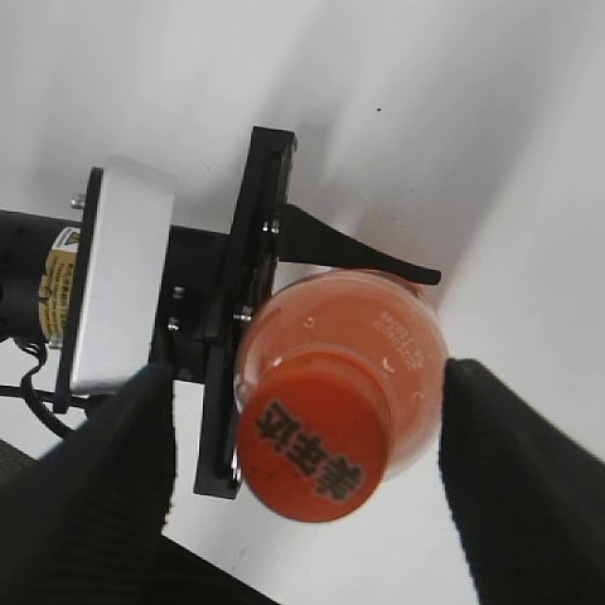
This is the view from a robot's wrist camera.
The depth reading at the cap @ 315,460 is 4in.
